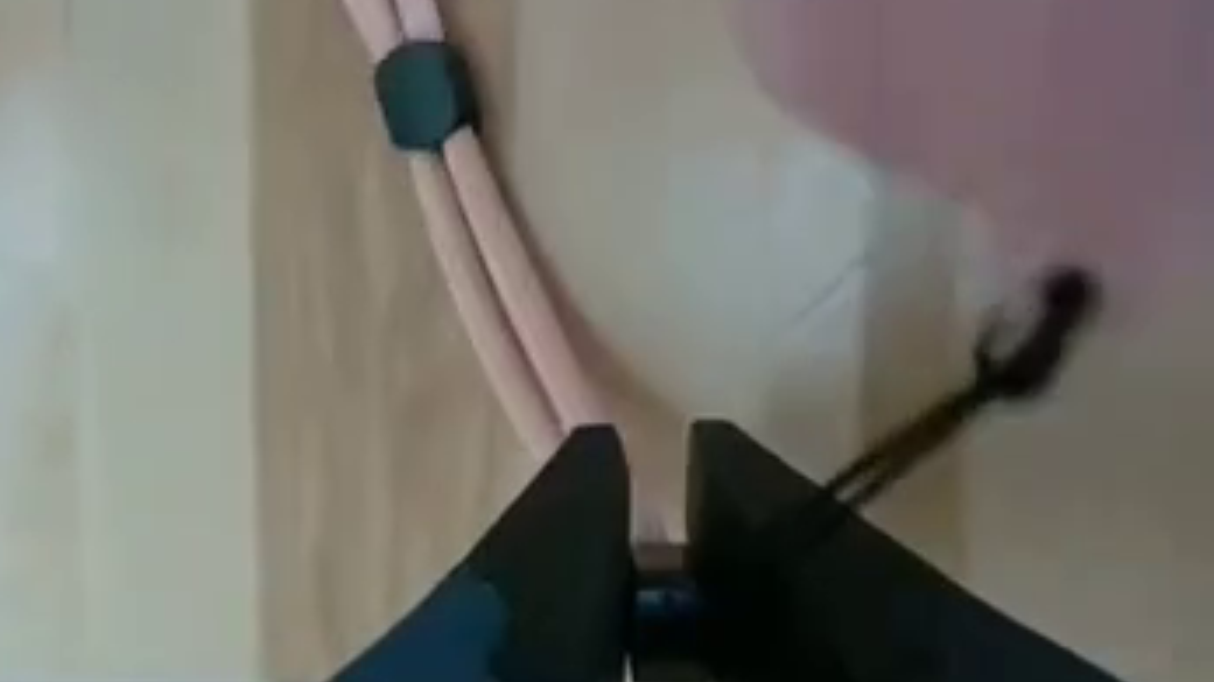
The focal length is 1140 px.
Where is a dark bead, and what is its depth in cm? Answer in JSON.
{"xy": [428, 96], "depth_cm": 13.7}
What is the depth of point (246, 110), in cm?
16.5
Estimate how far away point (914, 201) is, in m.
0.115
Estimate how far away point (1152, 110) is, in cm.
10.3
